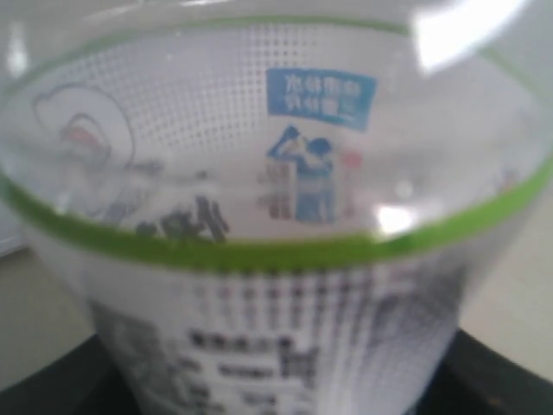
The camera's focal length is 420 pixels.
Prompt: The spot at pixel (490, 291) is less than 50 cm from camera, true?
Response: yes

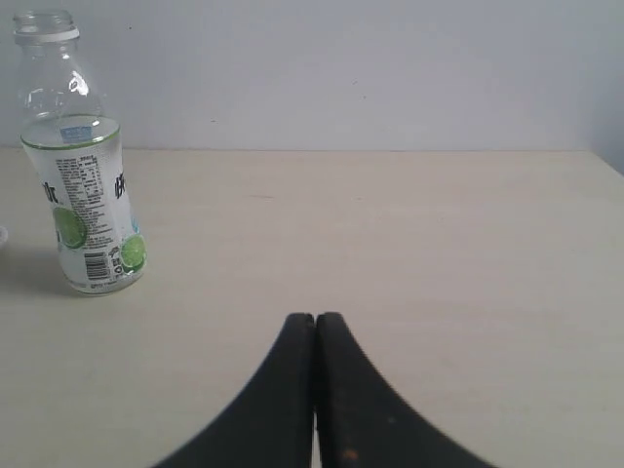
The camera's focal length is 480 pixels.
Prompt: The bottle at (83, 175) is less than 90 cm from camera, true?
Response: yes

